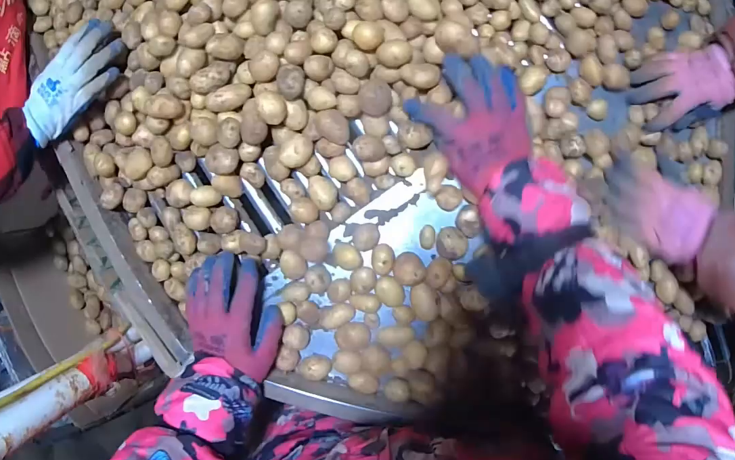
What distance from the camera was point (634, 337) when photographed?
23.8 cm

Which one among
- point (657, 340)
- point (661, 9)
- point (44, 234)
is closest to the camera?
point (657, 340)

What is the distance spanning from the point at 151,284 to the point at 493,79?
1.541 ft

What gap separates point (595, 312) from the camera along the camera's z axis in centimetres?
26.8

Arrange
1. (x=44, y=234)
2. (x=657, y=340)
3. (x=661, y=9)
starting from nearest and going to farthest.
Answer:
(x=657, y=340) < (x=661, y=9) < (x=44, y=234)

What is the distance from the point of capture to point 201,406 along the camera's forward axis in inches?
14.43

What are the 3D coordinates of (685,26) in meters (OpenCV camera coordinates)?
(0.472, -0.287, 0.427)

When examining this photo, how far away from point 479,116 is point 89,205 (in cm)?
47.5

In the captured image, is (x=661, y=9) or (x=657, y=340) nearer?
(x=657, y=340)

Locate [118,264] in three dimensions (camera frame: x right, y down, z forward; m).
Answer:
(-0.308, 0.051, 0.453)

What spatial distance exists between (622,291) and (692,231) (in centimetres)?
22.9

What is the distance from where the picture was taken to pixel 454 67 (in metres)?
0.400

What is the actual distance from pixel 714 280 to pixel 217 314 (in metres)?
0.551

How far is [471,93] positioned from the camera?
0.400 meters

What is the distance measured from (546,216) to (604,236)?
14.2 cm

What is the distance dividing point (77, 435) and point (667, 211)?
3.409ft

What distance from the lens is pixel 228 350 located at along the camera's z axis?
41.7cm

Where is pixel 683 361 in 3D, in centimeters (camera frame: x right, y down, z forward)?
(21.2, 9.8, 21.4)

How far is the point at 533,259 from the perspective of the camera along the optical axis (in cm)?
34.2

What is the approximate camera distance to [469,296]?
0.443 meters

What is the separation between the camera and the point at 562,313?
29.5cm
